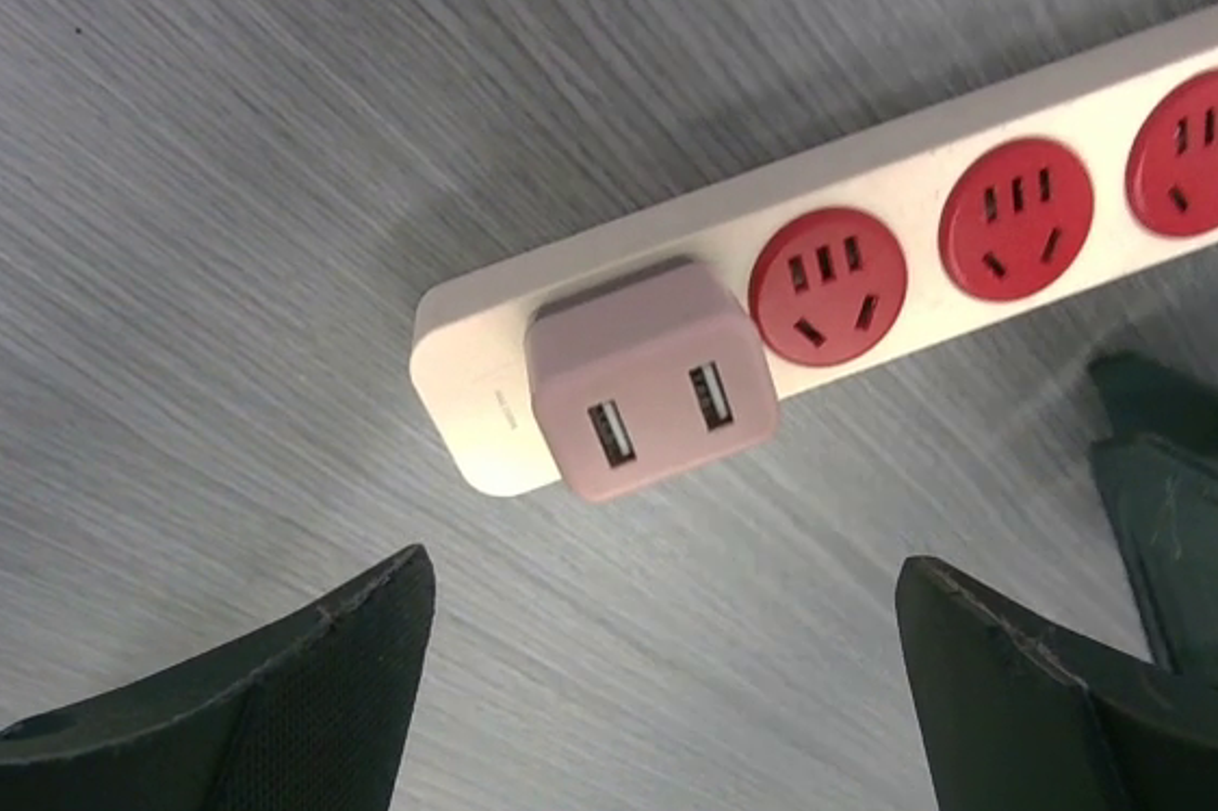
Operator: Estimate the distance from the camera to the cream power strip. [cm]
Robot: That's 18.5 cm.
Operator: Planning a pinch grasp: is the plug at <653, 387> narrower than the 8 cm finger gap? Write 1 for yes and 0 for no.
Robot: 1
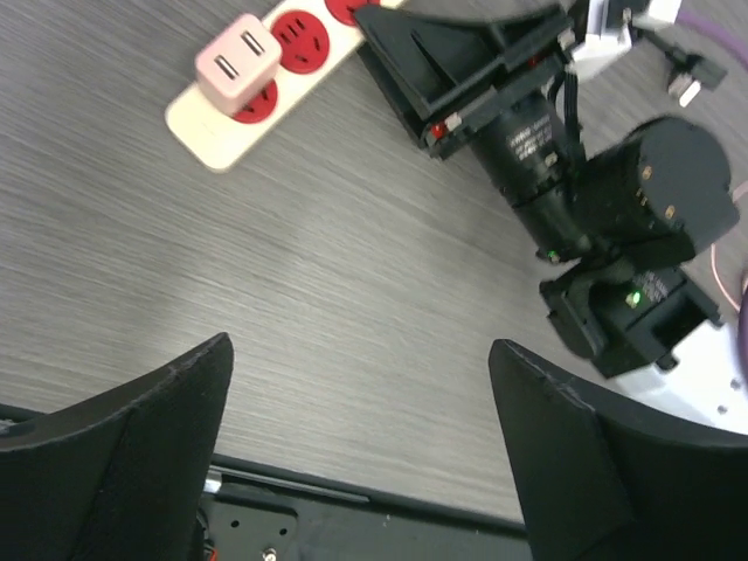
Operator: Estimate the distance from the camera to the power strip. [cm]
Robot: That's 28.6 cm.
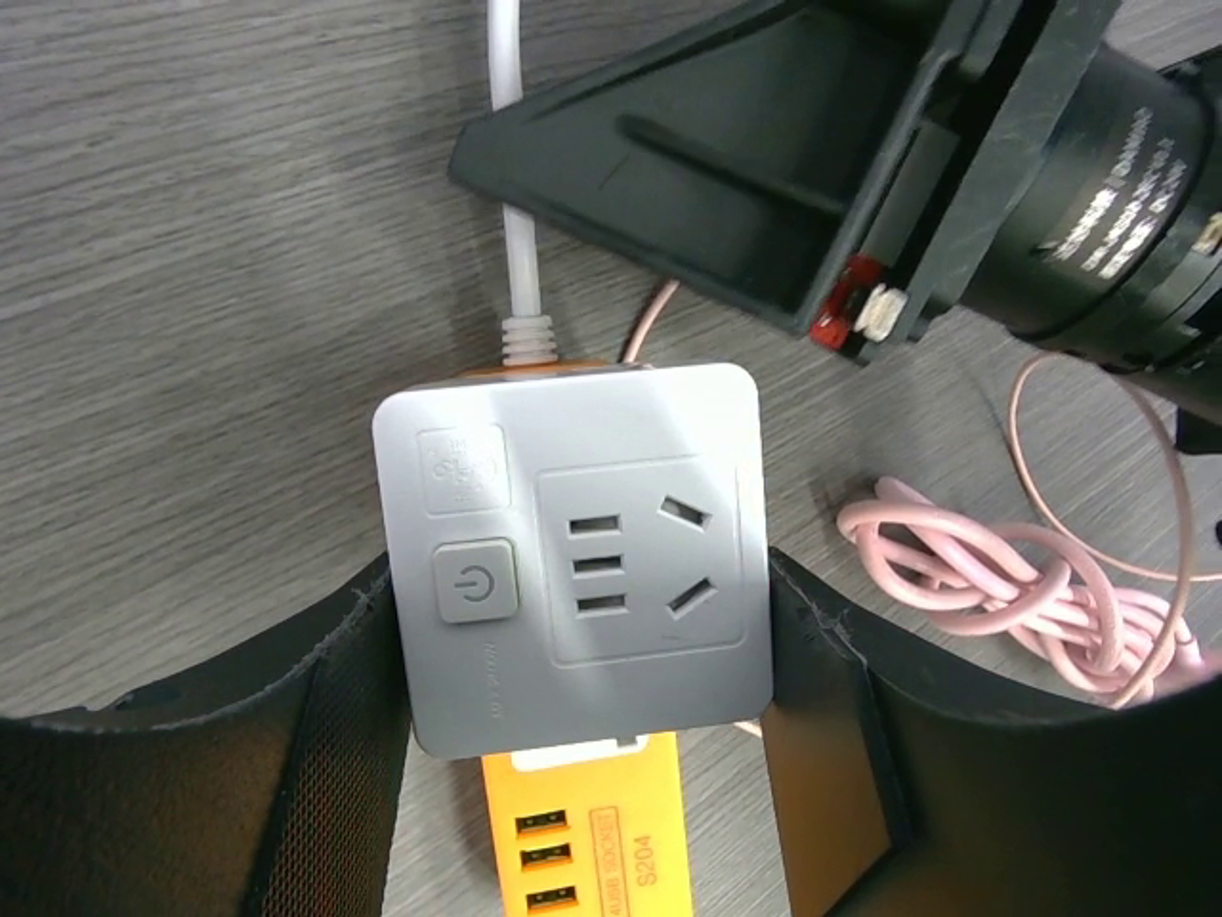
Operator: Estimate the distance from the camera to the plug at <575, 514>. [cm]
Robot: That's 11.4 cm.
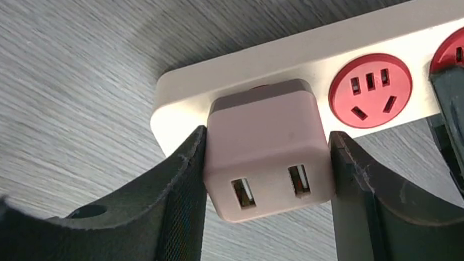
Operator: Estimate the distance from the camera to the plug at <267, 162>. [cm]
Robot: That's 12.1 cm.
